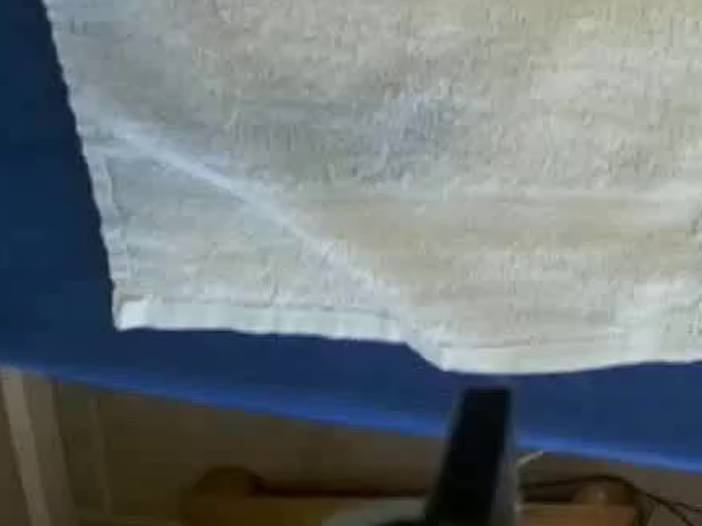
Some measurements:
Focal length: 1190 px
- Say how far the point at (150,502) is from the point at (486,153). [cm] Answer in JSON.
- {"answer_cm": 136.8}
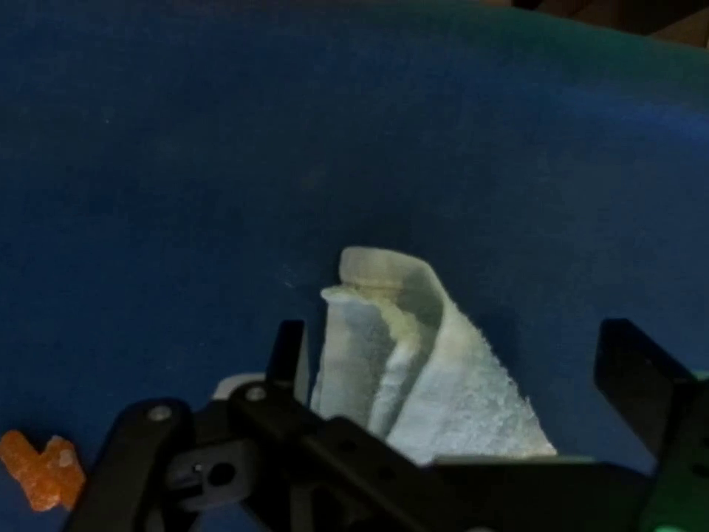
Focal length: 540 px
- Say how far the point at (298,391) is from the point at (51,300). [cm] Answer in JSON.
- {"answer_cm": 11.3}
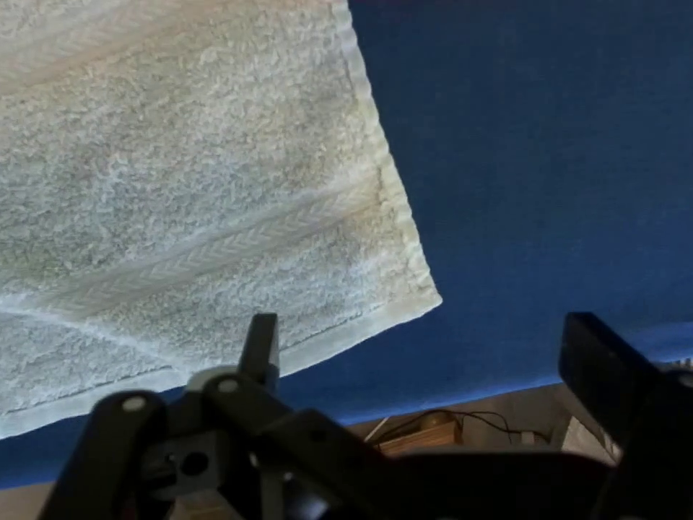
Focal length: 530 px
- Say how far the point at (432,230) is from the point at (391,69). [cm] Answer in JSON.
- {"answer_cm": 6.9}
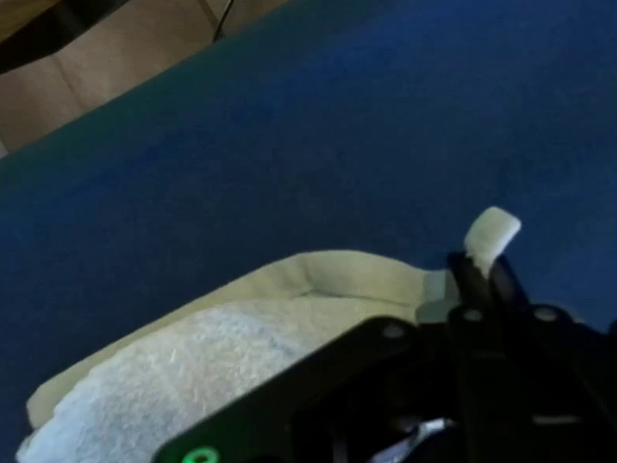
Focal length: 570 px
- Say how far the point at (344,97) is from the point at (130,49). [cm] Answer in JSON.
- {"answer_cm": 100.8}
